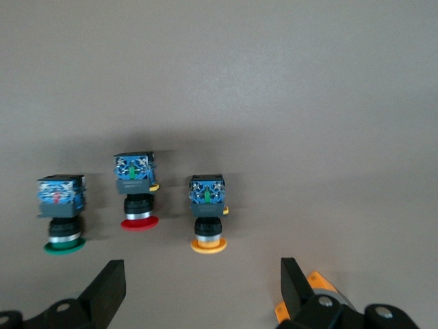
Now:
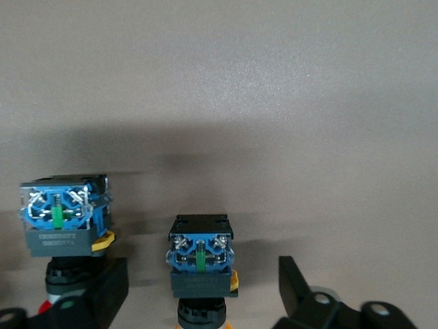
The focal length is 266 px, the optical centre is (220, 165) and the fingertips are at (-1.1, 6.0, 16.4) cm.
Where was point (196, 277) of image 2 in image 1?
[204, 205]
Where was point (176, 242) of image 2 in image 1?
[193, 187]
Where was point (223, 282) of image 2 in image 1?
[219, 208]
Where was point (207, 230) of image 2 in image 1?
[210, 179]
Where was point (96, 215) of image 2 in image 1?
[150, 173]
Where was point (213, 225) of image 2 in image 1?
[214, 178]
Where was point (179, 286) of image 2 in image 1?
[195, 210]
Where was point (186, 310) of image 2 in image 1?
[199, 225]
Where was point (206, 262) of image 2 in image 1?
[210, 197]
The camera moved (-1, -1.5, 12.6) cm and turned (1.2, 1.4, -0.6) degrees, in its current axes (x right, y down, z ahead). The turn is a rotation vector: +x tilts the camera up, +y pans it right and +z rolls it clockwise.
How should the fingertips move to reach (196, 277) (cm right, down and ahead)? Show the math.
Same point in image 1: (204, 205)
Lens distortion: small
Without the rotation = (204, 205) rotated by (-1.2, -1.4, 0.6) degrees = (197, 211)
Parallax in y = 211 - 277 = -66 px
Pixels from centre = 211 - 165 = 46 px
Depth = (focal length * move down - pixels from centre * move ahead) / parallax = (266 * (-1.5) - 46 * 12.6) / (-66) = (-399 - 579.6) / (-66) = -978.6 / (-66) = 14.8 cm
Right of the camera = (x - centre x) * depth / focal length = (196 - 220) * 14.8 / 266 = -1.3 cm
Down from the camera = (y - centre y) * depth / focal length = (277 - 165) * 14.8 / 266 = 6.2 cm
From the fingertips = (right, down, depth) - fingertips = (-1.3, 6.2, 14.8) - (-1.1, 6.0, 16.4) = (-0.2, 0.2, -1.6) cm
Between the fingers? yes
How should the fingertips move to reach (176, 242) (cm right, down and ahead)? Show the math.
Same point in image 1: (193, 187)
Lens distortion: small
Without the rotation = (193, 187) rotated by (-1.2, -1.4, 0.6) degrees = (186, 192)
Parallax in y = 192 - 242 = -50 px
Pixels from centre = 192 - 165 = 27 px
Depth = (focal length * move down - pixels from centre * move ahead) / parallax = (266 * (-1.5) - 27 * 12.6) / (-50) = (-399 - 340.2) / (-50) = -739.2 / (-50) = 14.8 cm
Right of the camera = (x - centre x) * depth / focal length = (176 - 220) * 14.8 / 266 = -2.4 cm
Down from the camera = (y - centre y) * depth / focal length = (242 - 165) * 14.8 / 266 = 4.3 cm
From the fingertips = (right, down, depth) - fingertips = (-2.4, 4.3, 14.8) - (-1.1, 6.0, 16.4) = (-1.3, -1.7, -1.6) cm
Between the fingers? no
